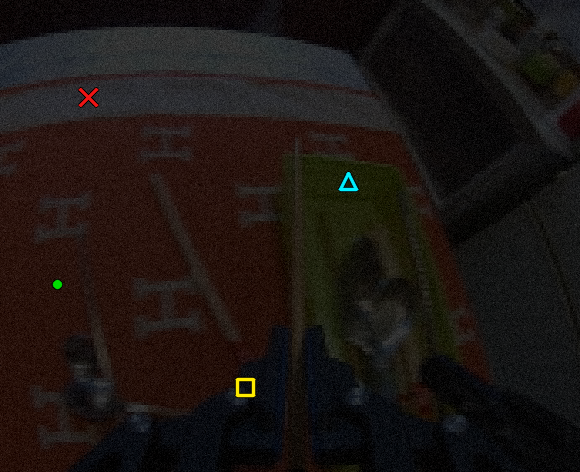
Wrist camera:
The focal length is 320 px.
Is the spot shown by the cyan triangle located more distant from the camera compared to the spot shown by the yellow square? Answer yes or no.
yes
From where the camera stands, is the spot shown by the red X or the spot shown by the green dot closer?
spot shown by the green dot
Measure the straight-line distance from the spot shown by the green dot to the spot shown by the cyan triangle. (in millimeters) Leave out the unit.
260
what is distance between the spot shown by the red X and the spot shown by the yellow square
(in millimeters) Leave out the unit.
329
